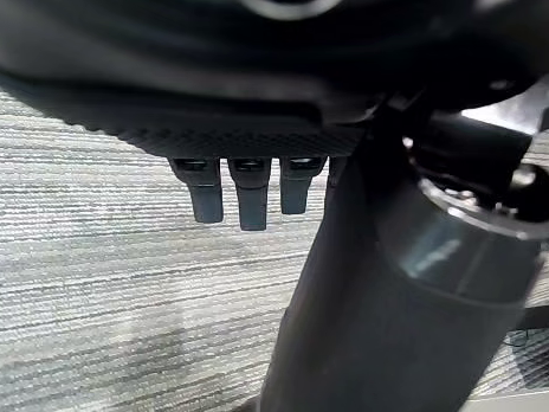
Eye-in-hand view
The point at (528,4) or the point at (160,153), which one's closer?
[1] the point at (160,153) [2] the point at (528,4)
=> 2
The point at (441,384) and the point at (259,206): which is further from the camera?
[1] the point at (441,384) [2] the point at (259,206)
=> 2
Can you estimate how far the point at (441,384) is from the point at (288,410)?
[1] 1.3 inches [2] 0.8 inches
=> 1
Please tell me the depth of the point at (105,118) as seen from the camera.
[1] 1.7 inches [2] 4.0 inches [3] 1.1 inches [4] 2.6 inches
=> 4
